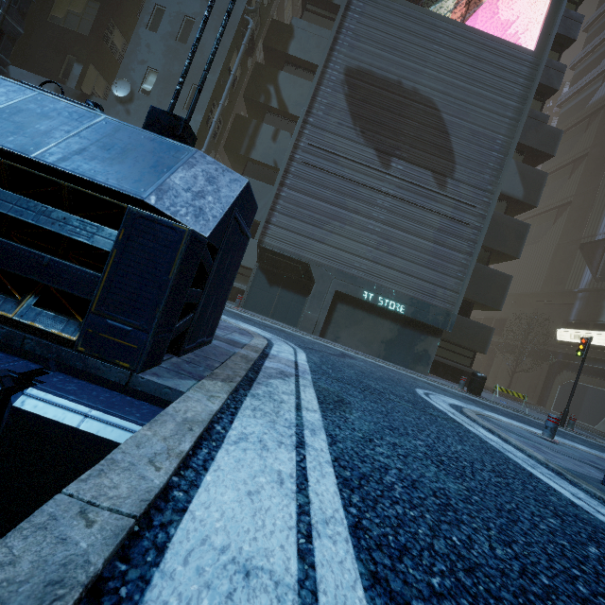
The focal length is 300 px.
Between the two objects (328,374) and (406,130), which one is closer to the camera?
(328,374)

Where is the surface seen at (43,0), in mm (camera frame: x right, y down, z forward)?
(-13511, -15725, 15750)

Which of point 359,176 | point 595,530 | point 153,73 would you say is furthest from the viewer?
point 153,73

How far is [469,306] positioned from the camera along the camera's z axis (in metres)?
16.8

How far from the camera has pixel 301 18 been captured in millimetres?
16672

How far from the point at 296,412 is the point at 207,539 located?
1.64 metres

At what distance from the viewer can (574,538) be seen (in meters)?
2.20

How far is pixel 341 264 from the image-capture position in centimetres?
1309

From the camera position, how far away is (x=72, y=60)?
16.0 m

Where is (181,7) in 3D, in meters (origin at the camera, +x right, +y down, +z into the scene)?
(-5.86, -14.24, 14.59)

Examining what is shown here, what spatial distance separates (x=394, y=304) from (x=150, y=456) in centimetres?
1262

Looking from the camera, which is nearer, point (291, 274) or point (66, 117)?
point (66, 117)

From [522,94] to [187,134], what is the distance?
1588cm

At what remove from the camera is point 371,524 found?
4.91 feet

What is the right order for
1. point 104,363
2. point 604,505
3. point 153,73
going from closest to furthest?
point 104,363, point 604,505, point 153,73

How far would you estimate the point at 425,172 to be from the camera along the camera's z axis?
13.3 meters

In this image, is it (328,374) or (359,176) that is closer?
(328,374)

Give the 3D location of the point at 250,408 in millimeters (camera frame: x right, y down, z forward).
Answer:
(-430, 871, 2479)

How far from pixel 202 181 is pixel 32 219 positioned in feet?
4.40

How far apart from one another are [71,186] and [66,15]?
22.6 meters

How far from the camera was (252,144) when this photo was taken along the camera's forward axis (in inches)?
633

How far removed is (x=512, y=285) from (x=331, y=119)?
1467 inches

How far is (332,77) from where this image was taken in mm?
13219
